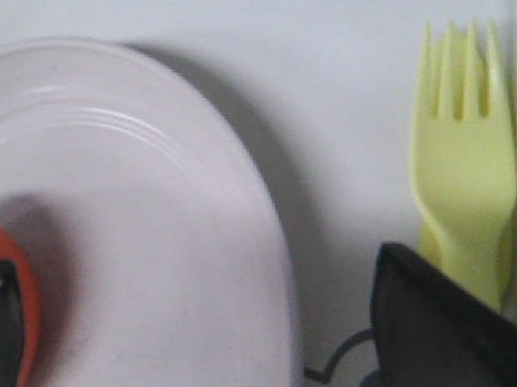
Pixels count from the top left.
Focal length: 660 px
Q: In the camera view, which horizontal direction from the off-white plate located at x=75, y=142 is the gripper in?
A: Right.
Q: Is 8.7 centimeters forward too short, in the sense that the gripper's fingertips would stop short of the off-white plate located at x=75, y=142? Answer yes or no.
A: Yes.
